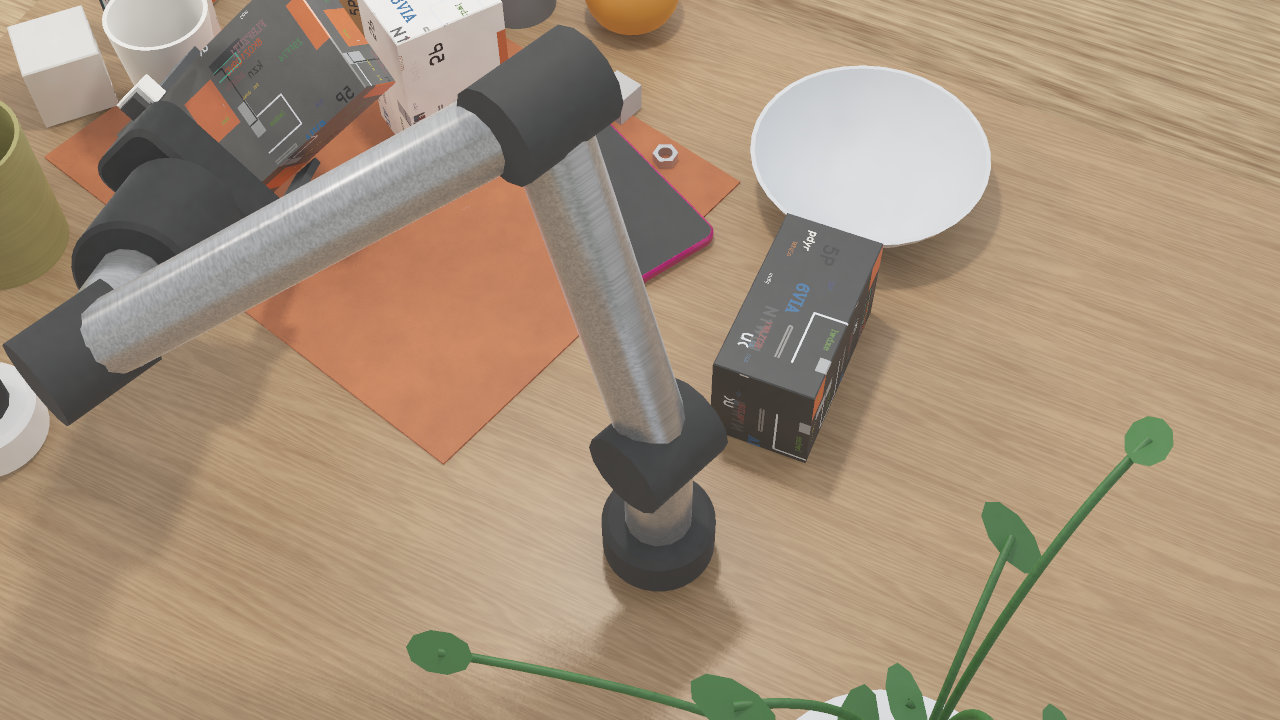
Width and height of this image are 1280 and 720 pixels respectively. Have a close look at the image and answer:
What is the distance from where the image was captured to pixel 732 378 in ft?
3.125

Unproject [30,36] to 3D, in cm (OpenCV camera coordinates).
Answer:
(-44.3, -23.5, 113.9)

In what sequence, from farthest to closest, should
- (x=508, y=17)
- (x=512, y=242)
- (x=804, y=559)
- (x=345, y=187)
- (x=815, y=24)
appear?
(x=815, y=24)
(x=508, y=17)
(x=512, y=242)
(x=804, y=559)
(x=345, y=187)

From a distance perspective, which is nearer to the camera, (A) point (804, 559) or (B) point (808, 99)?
(A) point (804, 559)

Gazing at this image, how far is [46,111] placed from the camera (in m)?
1.150

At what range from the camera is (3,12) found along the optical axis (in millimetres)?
2176

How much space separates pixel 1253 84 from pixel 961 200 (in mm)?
1180

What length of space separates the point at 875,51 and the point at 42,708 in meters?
1.512

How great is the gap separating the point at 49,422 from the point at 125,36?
0.280 meters

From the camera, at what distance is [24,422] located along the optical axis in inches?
38.60

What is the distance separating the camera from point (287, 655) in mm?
925

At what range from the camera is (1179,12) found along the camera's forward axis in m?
2.153

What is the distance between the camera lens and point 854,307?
3.188 ft

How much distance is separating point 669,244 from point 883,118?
0.636ft

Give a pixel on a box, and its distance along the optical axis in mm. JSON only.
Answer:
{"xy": [432, 51], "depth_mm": 1054}

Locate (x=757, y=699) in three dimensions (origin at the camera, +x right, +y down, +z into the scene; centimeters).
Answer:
(4.5, 12.9, 59.6)

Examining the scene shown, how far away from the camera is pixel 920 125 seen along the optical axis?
1.135 m

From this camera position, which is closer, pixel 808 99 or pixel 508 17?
pixel 808 99
